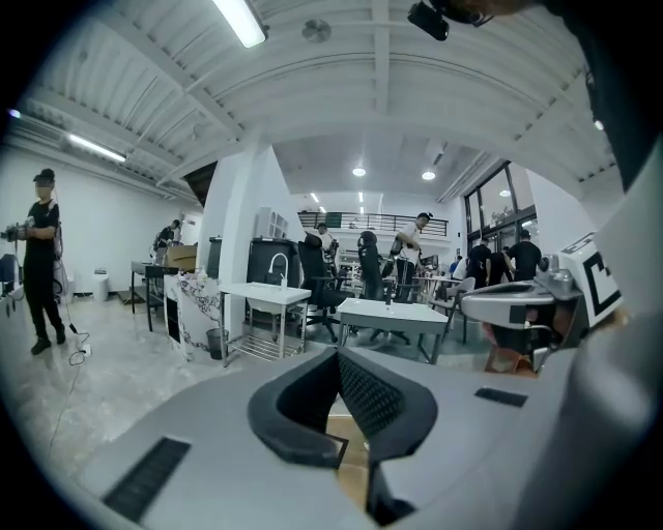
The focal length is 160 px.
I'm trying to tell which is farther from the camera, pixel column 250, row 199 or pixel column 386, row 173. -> pixel column 386, row 173
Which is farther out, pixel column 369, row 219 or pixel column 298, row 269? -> pixel column 369, row 219
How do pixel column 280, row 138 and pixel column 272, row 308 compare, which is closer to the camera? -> pixel column 272, row 308
